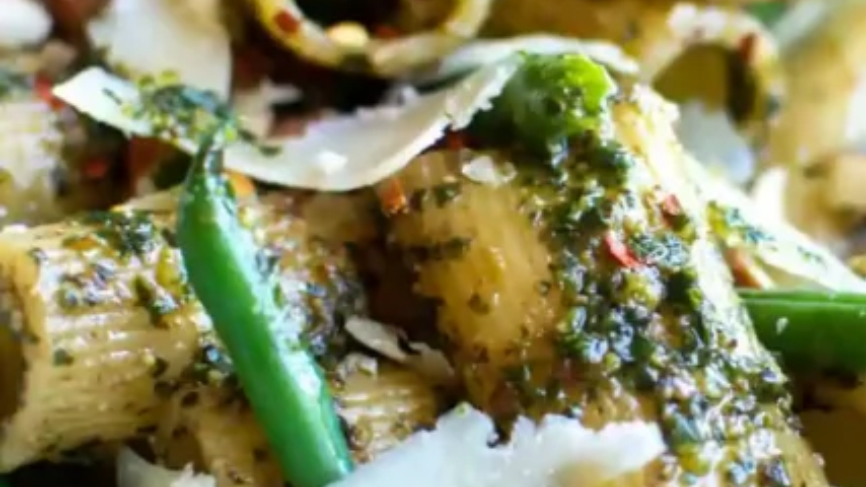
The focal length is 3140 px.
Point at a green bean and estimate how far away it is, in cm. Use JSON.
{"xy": [258, 329], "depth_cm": 29.8}
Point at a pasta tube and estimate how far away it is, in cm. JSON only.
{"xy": [609, 325], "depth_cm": 30.1}
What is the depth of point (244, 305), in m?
0.298
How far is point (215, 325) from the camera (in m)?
0.299
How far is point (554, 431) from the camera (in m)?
0.290
